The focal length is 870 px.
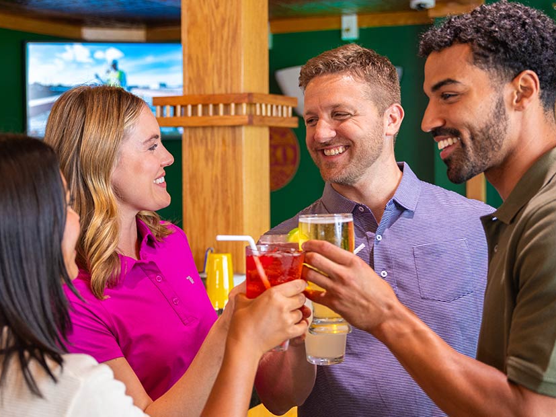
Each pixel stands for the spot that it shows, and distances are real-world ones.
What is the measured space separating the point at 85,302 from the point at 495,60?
2.68 ft

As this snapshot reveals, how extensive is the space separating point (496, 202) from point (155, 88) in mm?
2917

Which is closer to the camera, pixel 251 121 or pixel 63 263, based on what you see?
pixel 63 263

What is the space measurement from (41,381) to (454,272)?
1074mm

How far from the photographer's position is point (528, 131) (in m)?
1.47

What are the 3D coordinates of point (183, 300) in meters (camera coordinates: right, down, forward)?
(-0.19, 0.19, 1.78)

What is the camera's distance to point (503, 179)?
150cm

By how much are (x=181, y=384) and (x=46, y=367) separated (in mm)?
440

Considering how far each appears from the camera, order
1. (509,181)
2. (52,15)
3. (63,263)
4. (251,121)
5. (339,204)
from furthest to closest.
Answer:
1. (52,15)
2. (251,121)
3. (339,204)
4. (509,181)
5. (63,263)

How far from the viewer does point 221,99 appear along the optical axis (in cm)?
347

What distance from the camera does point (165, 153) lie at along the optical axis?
6.12ft

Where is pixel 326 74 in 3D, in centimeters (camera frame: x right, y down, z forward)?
(11, -31, 205)

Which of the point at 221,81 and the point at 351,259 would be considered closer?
the point at 351,259

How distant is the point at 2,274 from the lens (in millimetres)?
1141

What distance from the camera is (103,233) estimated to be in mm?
1691

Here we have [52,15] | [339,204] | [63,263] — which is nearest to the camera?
[63,263]

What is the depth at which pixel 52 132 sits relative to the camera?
5.67 feet

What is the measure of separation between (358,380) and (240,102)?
177 cm

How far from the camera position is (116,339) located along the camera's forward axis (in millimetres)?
1615

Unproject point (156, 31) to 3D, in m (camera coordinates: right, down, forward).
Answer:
(-1.08, -1.58, 7.70)

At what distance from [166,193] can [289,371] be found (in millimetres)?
456

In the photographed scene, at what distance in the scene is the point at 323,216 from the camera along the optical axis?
149 cm

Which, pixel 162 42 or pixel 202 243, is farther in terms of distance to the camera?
pixel 162 42
